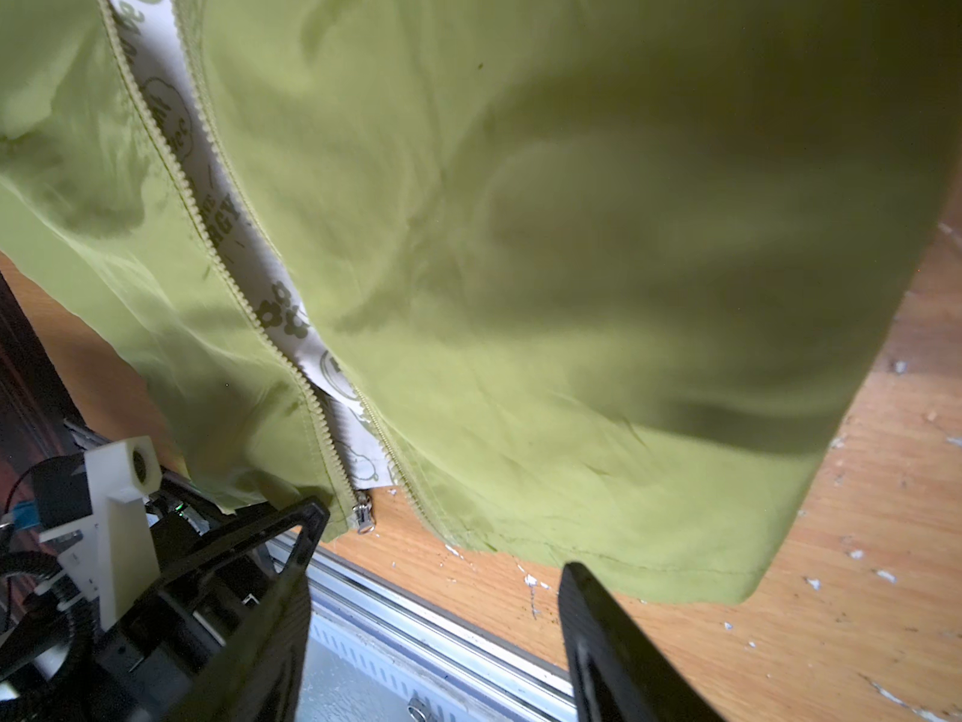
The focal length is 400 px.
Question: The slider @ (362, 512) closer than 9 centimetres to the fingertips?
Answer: no

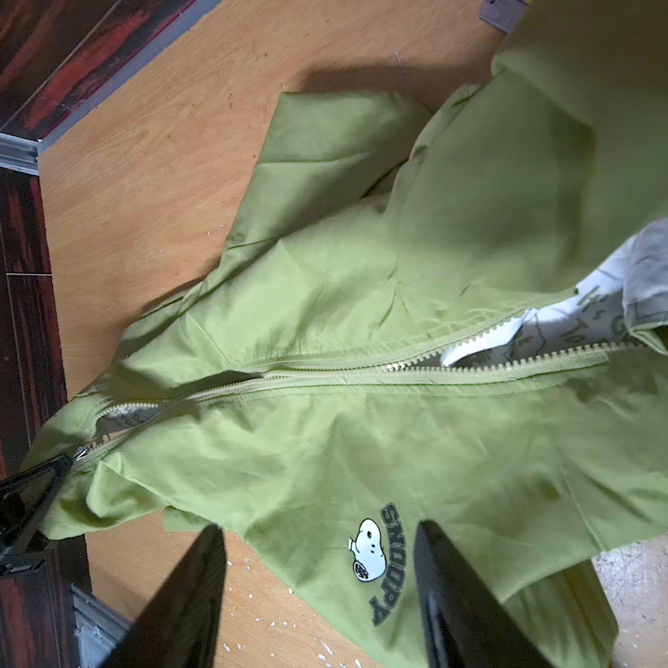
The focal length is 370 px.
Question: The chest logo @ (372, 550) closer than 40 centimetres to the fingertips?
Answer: yes

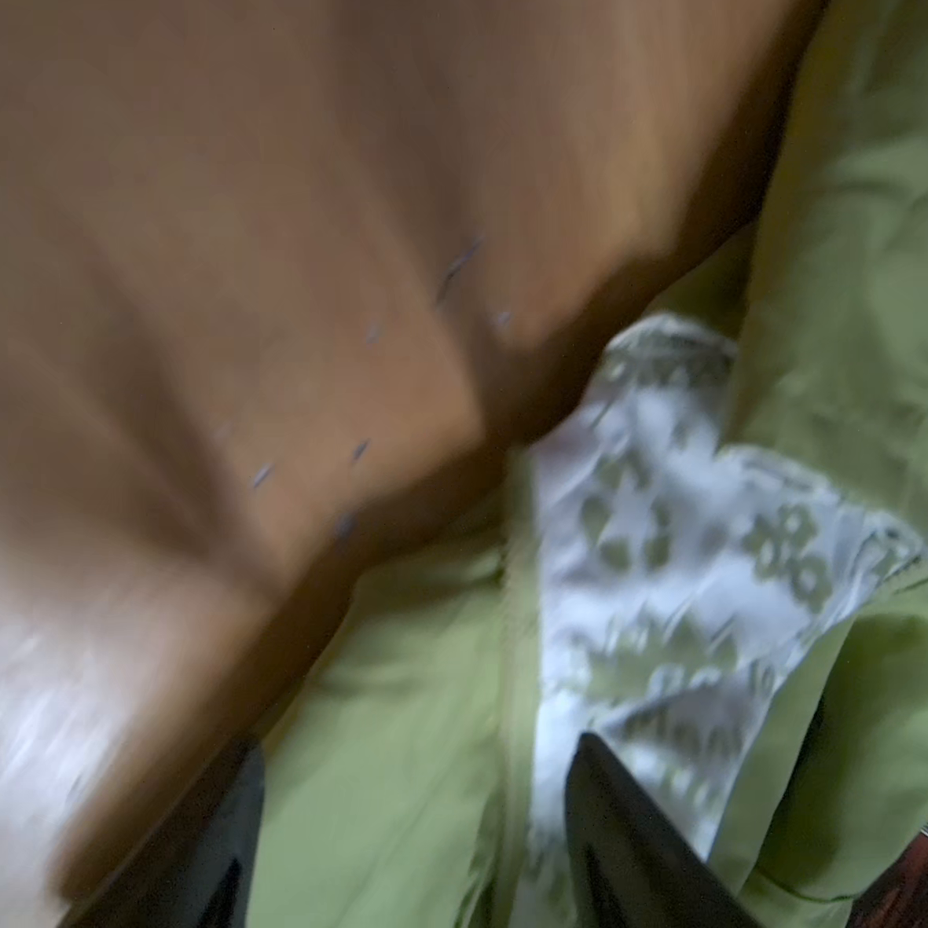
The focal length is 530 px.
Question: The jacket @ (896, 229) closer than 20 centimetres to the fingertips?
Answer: yes

